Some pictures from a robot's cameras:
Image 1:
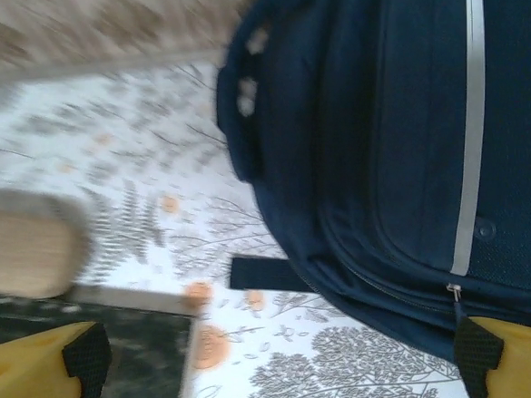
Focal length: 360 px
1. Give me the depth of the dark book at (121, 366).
9.7 inches
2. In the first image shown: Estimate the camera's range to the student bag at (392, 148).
8.3 inches
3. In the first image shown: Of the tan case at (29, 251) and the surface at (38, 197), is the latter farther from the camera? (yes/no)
yes
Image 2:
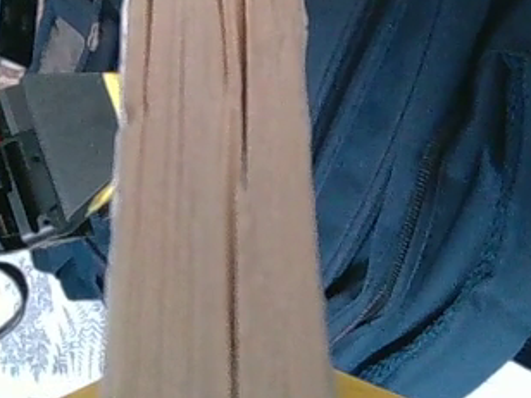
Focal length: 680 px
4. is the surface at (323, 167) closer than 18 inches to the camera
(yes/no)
yes
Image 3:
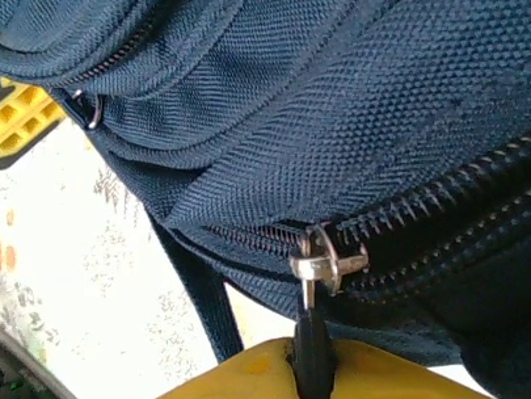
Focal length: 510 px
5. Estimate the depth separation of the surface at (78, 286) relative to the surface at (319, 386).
13.2 inches
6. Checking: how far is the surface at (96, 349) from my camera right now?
15.4 inches
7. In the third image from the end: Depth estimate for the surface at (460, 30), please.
8.8 inches
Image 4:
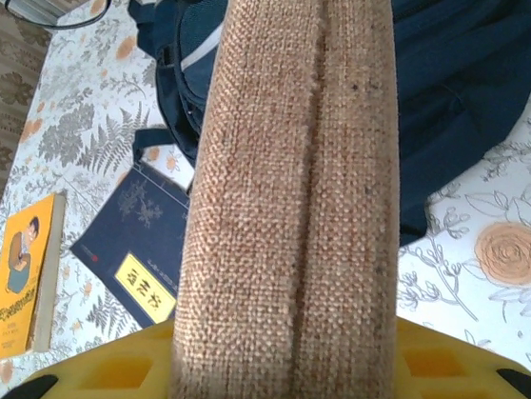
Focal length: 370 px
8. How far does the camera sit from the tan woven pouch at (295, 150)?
2.4 inches
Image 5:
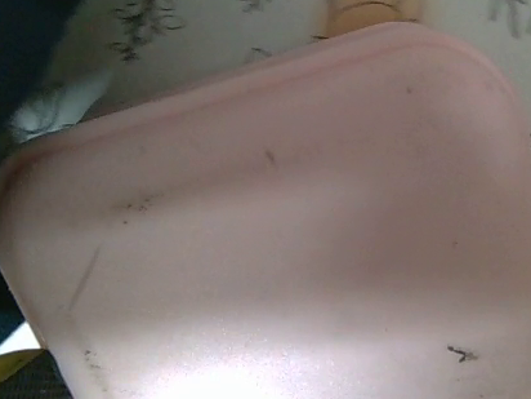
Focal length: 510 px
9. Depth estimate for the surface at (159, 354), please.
3.5 inches
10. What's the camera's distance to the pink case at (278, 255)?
3.1 inches
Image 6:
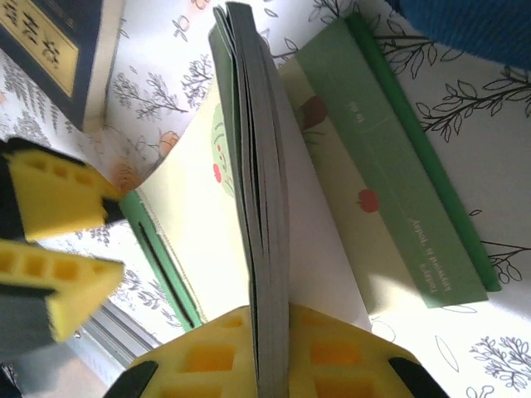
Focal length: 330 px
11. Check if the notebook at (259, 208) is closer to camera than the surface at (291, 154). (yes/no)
yes
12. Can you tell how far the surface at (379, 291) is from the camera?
4.6 inches
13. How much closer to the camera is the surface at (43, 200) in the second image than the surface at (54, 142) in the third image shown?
6.6 inches
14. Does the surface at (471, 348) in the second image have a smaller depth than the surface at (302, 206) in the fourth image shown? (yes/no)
no
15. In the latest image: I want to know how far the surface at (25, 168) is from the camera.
6.5 inches
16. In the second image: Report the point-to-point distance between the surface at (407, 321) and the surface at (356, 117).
3.1 inches
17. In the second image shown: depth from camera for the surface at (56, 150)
10.0 inches
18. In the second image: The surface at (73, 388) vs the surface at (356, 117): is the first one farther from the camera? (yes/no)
yes
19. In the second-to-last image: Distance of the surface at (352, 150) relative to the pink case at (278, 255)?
0.8 inches
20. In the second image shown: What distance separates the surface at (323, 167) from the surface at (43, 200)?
4.3 inches
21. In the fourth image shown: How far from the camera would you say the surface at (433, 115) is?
8.4 inches
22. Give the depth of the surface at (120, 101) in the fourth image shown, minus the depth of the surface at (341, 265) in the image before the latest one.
17.7 inches
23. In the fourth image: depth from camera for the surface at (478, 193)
9.7 inches
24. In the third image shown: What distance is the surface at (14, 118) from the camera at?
9.2 inches
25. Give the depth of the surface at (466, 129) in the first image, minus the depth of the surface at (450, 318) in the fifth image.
5.0 inches
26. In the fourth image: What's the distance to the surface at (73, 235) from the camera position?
19.9 inches
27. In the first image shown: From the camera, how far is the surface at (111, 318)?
10.2 inches
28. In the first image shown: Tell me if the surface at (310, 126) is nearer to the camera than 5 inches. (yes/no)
no
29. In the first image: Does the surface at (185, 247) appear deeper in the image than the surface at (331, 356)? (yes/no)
yes
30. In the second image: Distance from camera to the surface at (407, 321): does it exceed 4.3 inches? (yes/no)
yes
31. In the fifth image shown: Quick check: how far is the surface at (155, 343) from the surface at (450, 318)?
1.9 inches
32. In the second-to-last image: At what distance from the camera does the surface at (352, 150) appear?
2.9 inches
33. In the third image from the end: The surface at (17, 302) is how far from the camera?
20.0 inches
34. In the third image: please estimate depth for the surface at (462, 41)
2.2 inches
